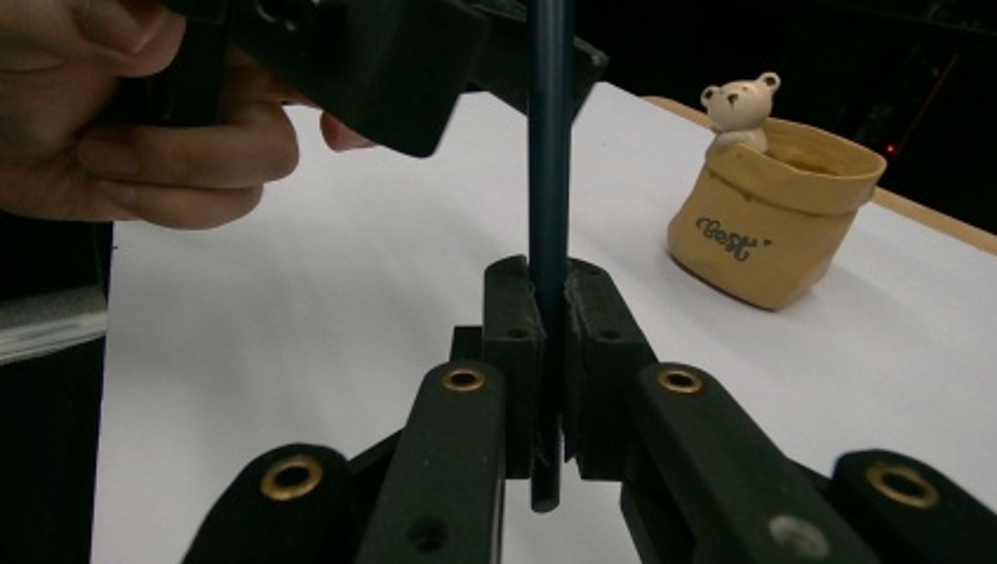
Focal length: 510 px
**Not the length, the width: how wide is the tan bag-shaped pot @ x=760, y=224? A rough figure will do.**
7 cm or so.

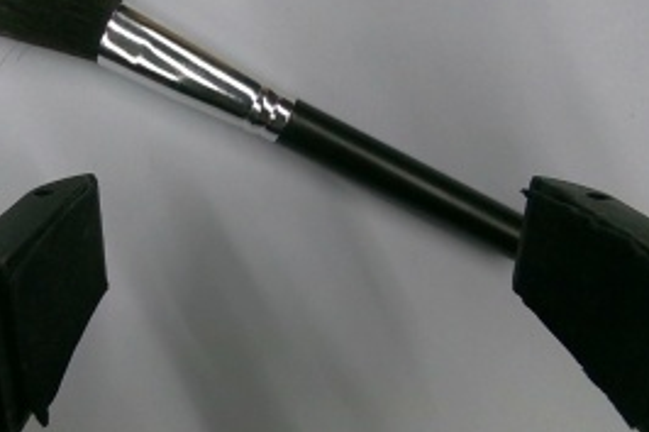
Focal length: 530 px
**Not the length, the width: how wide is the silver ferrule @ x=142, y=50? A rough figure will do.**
1 cm or so.

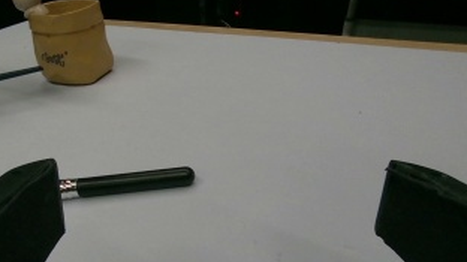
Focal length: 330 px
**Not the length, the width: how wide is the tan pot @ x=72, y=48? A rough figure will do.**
8 cm or so.

